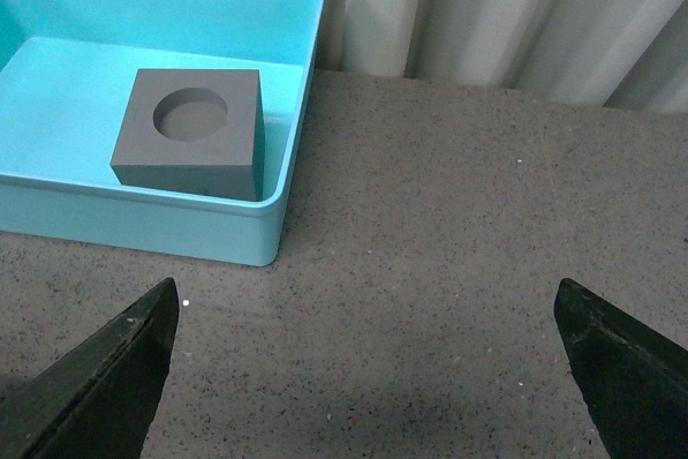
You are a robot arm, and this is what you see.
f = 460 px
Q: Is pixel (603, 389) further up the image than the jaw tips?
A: No.
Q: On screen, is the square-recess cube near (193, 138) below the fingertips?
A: No.
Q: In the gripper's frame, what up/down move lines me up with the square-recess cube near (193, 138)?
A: It's 0.058 metres down.
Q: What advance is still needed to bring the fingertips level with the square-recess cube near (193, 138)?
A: The square-recess cube near (193, 138) is 0.211 metres ahead.
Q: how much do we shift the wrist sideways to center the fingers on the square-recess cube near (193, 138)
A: Best guess: 0.095 metres left.
